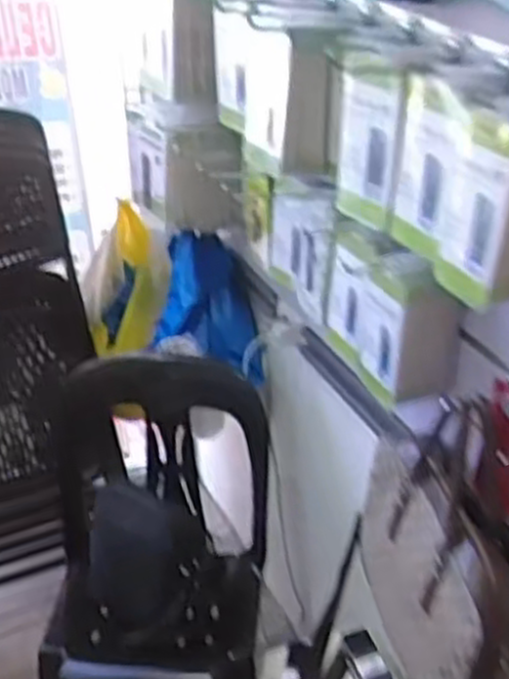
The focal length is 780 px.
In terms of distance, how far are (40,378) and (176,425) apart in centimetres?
39.4

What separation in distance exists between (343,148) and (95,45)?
1050mm

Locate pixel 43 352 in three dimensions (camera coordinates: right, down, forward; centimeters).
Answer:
(-42.7, 3.6, 168.8)

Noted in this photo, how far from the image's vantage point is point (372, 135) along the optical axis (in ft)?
2.811

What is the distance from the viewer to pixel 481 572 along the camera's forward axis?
2.597ft

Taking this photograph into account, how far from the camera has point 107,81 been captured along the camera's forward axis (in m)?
1.821

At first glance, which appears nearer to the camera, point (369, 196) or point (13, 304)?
point (369, 196)

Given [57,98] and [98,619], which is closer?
[98,619]

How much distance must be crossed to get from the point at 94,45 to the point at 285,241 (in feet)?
2.791

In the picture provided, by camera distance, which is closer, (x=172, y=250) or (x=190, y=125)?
(x=190, y=125)

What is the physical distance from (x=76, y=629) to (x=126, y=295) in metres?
0.660

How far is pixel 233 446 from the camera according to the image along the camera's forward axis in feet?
6.513

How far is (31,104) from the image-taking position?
1.704m

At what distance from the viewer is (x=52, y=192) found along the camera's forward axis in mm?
1645

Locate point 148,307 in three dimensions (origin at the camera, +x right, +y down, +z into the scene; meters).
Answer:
(-0.201, -0.055, 1.603)

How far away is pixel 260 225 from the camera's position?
1.234 meters

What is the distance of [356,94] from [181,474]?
0.842 m

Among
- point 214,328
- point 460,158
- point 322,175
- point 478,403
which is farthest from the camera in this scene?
point 214,328

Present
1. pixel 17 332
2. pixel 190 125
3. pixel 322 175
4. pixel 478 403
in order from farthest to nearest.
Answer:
pixel 17 332 > pixel 190 125 > pixel 322 175 > pixel 478 403

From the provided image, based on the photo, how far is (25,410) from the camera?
160.9 centimetres

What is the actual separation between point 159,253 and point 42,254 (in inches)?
10.45

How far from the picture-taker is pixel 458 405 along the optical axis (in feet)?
2.779

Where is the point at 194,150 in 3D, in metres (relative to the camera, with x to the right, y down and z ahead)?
(-0.085, -0.282, 1.297)
